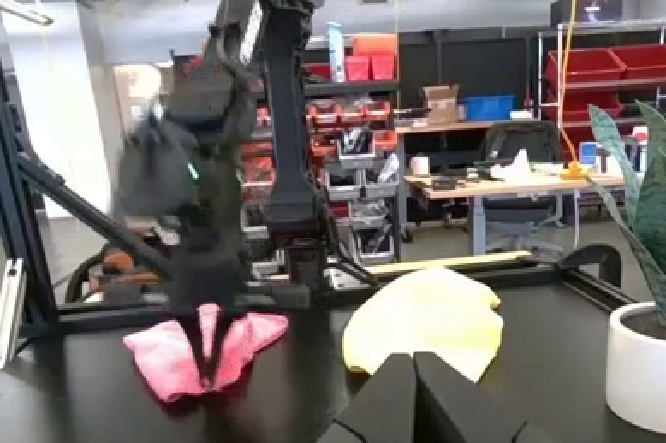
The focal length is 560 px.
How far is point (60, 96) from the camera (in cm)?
445.4
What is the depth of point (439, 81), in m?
3.87
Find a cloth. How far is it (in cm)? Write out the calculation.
Position in the image: (430, 313)
Opposite edges: (353, 316), (501, 327)
Span in pixels = sqrt((501 - 353)^2 + (327 - 316)^2) = 148 px
Physical span ≈ 15.5 cm
Depth = focal length * physical span / span in pixels = 560 * 15.5 / 148 = 58.6 cm
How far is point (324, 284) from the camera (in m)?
0.75
